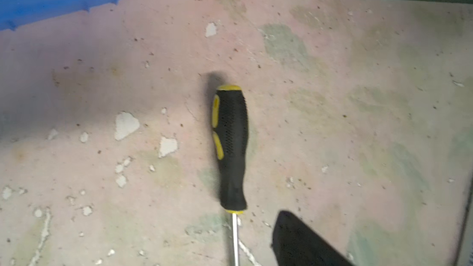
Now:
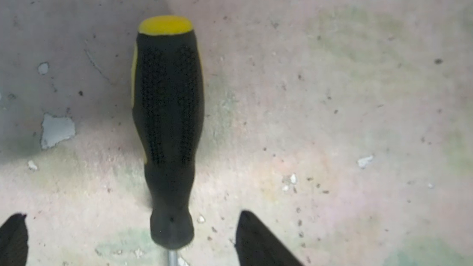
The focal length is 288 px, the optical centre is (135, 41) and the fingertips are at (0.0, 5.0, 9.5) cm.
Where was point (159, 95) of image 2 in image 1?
[229, 118]
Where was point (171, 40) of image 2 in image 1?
[234, 92]
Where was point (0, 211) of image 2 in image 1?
[130, 200]
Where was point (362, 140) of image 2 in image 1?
[321, 156]
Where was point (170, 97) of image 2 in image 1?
[234, 118]
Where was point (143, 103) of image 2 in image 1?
[222, 124]
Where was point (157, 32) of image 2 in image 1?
[228, 89]
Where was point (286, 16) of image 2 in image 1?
[276, 91]
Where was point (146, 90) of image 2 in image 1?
[223, 117]
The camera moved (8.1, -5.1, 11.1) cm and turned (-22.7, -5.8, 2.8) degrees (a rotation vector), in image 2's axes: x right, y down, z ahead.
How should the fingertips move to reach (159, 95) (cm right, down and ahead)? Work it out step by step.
Same point in image 1: (229, 118)
Lens distortion: small
Without the rotation = (229, 118) rotated by (22.7, 5.8, -2.8) degrees = (261, -3)
Disparity in x = 261 - 159 = 102 px
Pixels from centre = 261 - 135 = 126 px
Depth = (focal length * move right - pixels from centre * move ahead) / disparity = (288 * 8.1 - 126 * 11.1) / 102 = (2332.8 - 1398.6) / 102 = 934.2 / 102 = 9.2 cm
Right of the camera = (x - centre x) * depth / focal length = (159 - 135) * 9.2 / 288 = 0.8 cm
Down from the camera = (y - centre y) * depth / focal length = (95 - 41) * 9.2 / 288 = 1.7 cm
From the fingertips = (right, down, depth) - fingertips = (0.8, 1.7, 9.2) - (0.0, 5.0, 9.5) = (0.8, -3.3, -0.3) cm
Is that point where the fingertips would close? no
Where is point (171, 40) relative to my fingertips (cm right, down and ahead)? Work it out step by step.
Same point in image 1: (234, 92)
Lens distortion: small
Without the rotation = (234, 92) rotated by (22.7, 5.8, -2.8) degrees = (269, -30)
Disparity in x = 269 - 171 = 98 px
Pixels from centre = 269 - 135 = 134 px
Depth = (focal length * move right - pixels from centre * move ahead) / disparity = (288 * 8.1 - 134 * 11.1) / 98 = (2332.8 - 1487.4) / 98 = 845.4 / 98 = 8.6 cm
Right of the camera = (x - centre x) * depth / focal length = (171 - 135) * 8.6 / 288 = 1.1 cm
Down from the camera = (y - centre y) * depth / focal length = (40 - 41) * 8.6 / 288 = 0.0 cm
From the fingertips = (right, down, depth) - fingertips = (1.1, 0.0, 8.6) - (0.0, 5.0, 9.5) = (1.1, -5.0, -0.9) cm
Is that point where the fingertips would close? no
